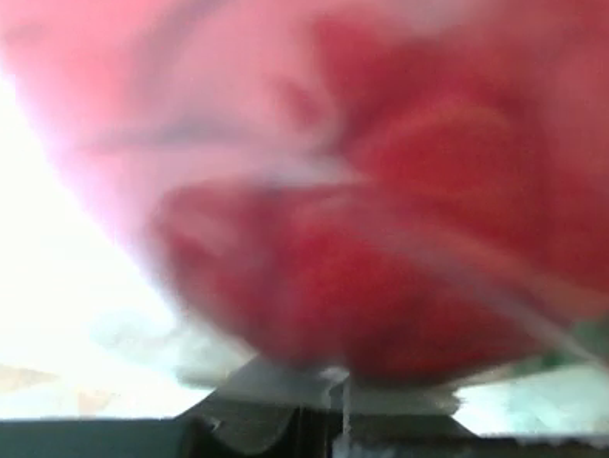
- distance from the spot at pixel (473, 455) to the spot at pixel (192, 426) (cm): 1.7
- the spot at pixel (524, 451) depth (cm): 3.2
- the spot at pixel (217, 410) distance from the spot at pixel (175, 449) (cm): 4.6
- depth of the spot at pixel (175, 449) (cm): 3.5
- depth to the spot at pixel (288, 418) (cm): 7.5
- less depth (the spot at pixel (217, 410) vs the spot at pixel (572, 447)): spot at pixel (572, 447)
